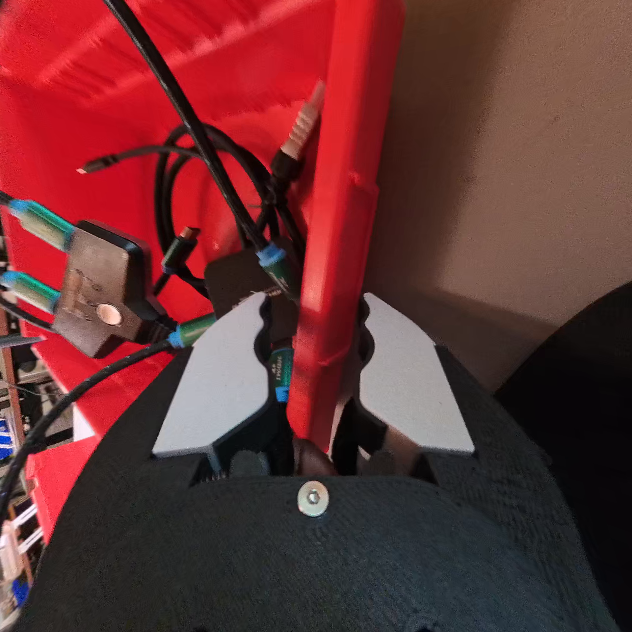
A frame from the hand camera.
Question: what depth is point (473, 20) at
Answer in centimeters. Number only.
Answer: 10.9

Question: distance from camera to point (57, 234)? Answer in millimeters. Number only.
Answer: 155

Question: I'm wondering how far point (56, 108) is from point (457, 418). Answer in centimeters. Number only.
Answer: 34.3

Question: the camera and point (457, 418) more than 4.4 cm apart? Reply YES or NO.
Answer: YES

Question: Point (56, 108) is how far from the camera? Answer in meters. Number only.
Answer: 0.213

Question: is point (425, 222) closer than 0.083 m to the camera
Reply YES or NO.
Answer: NO

